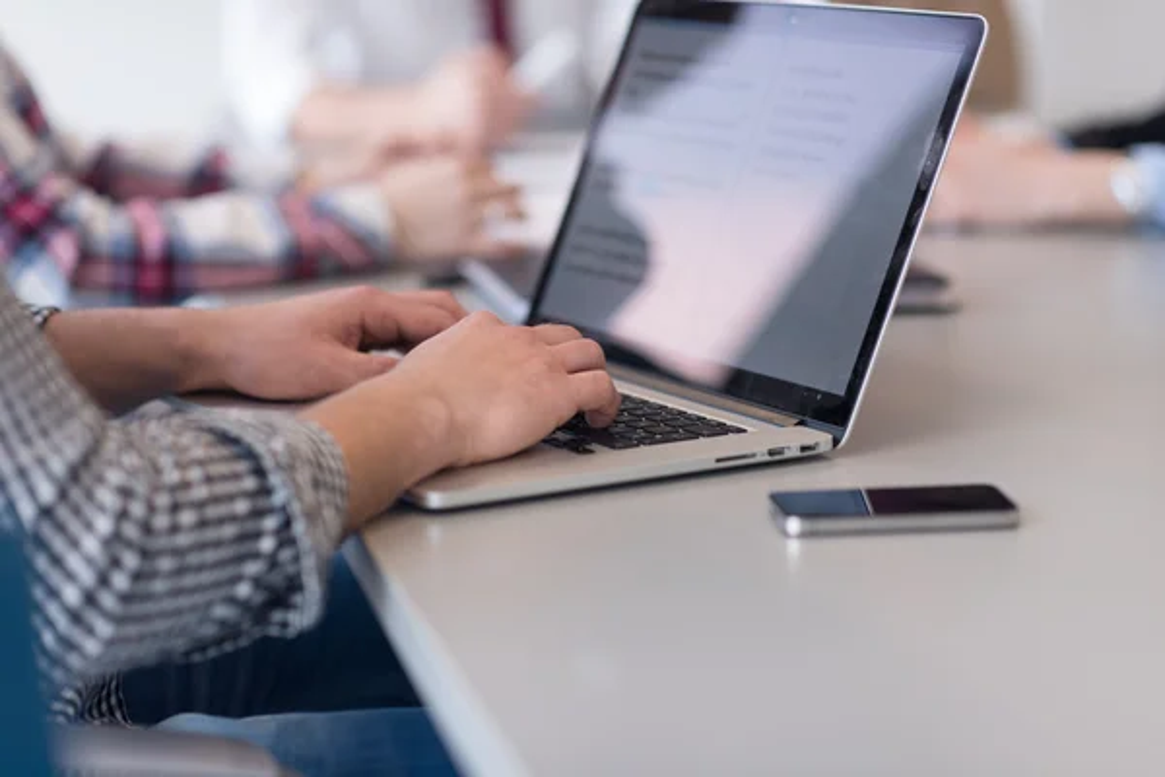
For the log: distance between the black smartphone at (894, 509) and the laptop keyboard at (639, 428)? Roughly is fine. Use a full sentence.
Between the black smartphone at (894, 509) and the laptop keyboard at (639, 428), the distance is 166 mm.
Along its longest axis, how long is the black smartphone? Roughly is fine. Use a full sentence.
The longest visible dimension of the black smartphone is 115 mm.
What's the camera's distance to the laptop keyboard? Roughly is fine. Use a full sentence.
The z-distance from the camera to the laptop keyboard is 1238 mm.
